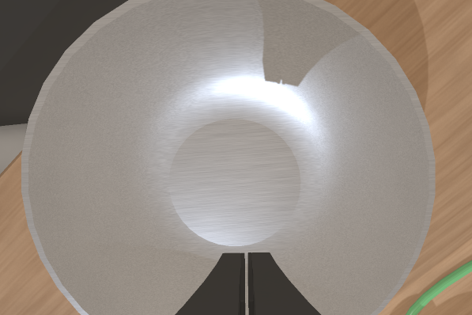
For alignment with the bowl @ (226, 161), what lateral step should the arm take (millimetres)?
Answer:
Left: 11 millimetres.
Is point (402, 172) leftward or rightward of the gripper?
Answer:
Right.
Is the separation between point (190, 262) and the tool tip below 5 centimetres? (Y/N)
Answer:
N.
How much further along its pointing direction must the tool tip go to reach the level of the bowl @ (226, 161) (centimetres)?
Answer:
About 7.9 centimetres.
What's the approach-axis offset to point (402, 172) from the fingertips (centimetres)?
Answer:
About 4.9 centimetres.
